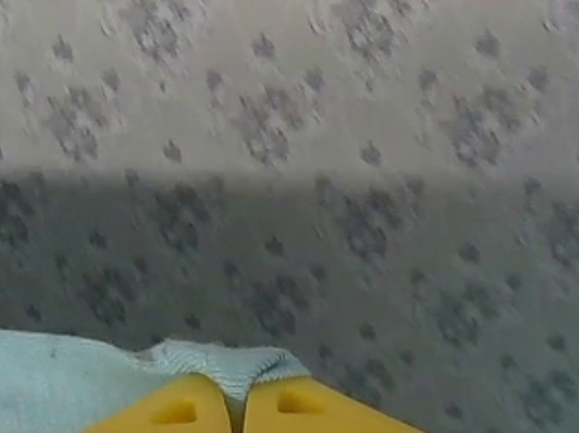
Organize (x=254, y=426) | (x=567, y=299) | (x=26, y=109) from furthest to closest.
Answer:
(x=567, y=299) > (x=26, y=109) > (x=254, y=426)

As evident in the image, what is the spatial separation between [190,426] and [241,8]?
0.323m

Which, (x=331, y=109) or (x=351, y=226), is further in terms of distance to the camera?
(x=351, y=226)

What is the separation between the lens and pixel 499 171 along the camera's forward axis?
41.0 centimetres

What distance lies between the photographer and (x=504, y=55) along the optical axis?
0.377m

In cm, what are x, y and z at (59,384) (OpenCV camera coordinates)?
(-4.9, 3.6, 15.4)

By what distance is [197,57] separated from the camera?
1.279 ft

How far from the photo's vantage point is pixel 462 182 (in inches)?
16.38

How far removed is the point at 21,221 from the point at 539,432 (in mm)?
372

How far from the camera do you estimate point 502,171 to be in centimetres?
41.0

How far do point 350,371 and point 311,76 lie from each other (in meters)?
0.213

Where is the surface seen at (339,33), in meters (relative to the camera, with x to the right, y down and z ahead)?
(0.026, -0.097, 0.377)

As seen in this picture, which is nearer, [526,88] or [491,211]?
[526,88]

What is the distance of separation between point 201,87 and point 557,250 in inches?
8.94

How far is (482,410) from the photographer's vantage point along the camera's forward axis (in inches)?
19.89

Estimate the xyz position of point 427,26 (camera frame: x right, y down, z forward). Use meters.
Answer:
(0.071, -0.099, 0.371)

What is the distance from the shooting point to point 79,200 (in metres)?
0.448

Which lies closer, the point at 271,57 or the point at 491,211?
the point at 271,57

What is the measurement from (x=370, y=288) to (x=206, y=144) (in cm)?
13.9

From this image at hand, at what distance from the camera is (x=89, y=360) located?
6.02 inches

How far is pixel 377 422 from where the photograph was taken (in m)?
0.080

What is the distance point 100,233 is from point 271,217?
113 mm

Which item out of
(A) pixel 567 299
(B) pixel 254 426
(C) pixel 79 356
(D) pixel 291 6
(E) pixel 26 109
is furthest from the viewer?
(A) pixel 567 299
